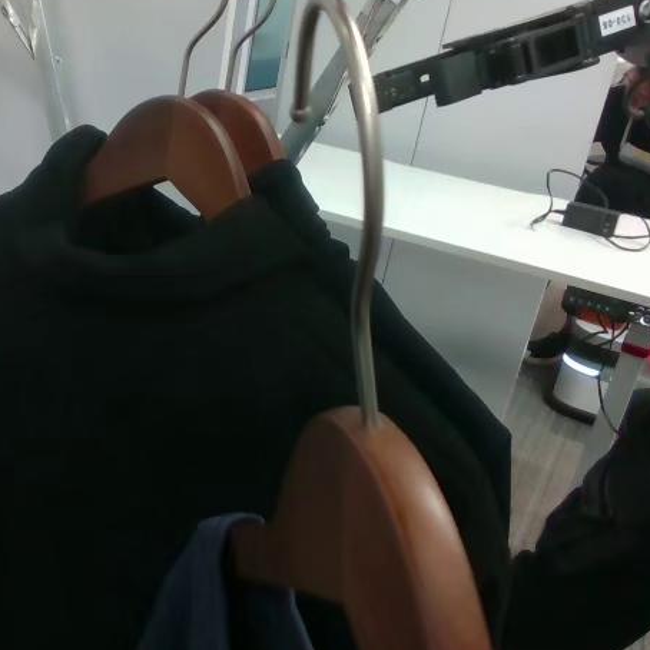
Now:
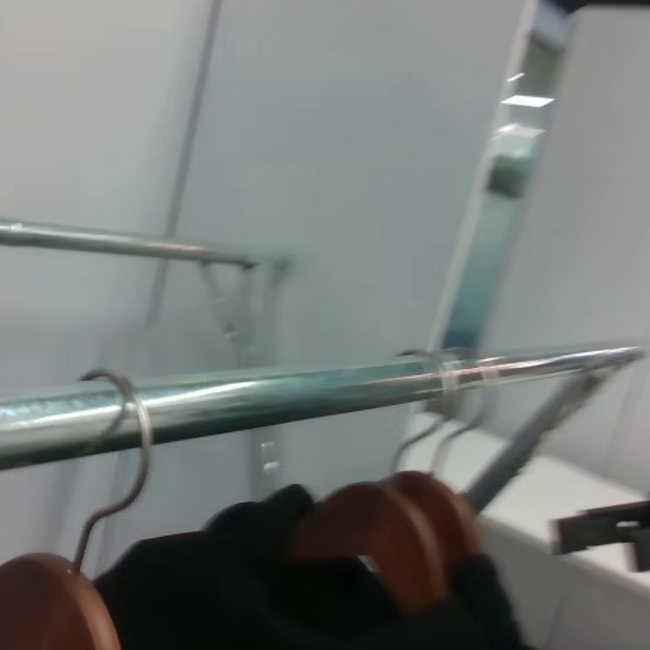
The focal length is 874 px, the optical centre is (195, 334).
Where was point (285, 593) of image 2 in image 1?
[89, 236]
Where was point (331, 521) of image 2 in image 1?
[127, 149]
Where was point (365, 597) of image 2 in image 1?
[172, 225]
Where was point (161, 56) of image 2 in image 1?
out of view
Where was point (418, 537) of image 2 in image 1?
[216, 140]
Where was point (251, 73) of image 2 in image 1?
out of view
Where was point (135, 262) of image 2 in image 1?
out of view
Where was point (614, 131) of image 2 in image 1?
out of view
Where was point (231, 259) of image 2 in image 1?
out of view
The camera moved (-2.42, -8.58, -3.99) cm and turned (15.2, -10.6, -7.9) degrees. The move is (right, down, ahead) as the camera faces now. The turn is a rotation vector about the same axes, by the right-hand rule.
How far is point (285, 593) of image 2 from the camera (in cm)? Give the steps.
Match in image 1: (89, 236)
Lens distortion: small
With the camera's turn undone = (89, 236) rotated by (-15.2, 10.6, 7.9) degrees = (250, 467)
Parallax in y = 467 - 593 = -126 px
Pixels from centre = 467 - 334 = 133 px
Depth = (focal length × move down - pixels from centre × move ahead) / parallax = (874 × (-8.58) - 133 × (-3.99)) / (-126) = (-7498.92 - (-530.67)) / (-126) = -6968.25 / (-126) = 55.3 cm
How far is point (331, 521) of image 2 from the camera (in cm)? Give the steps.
Match in image 1: (127, 149)
Lens distortion: small
With the camera's turn undone = (127, 149) rotated by (-15.2, 10.6, 7.9) degrees = (299, 387)
Parallax in y = 387 - 521 = -134 px
Pixels from centre = 387 - 334 = 53 px
Depth = (focal length × move down - pixels from centre × move ahead) / parallax = (874 × (-8.58) - 53 × (-3.99)) / (-134) = (-7498.92 - (-211.47)) / (-134) = -7287.45 / (-134) = 54.4 cm
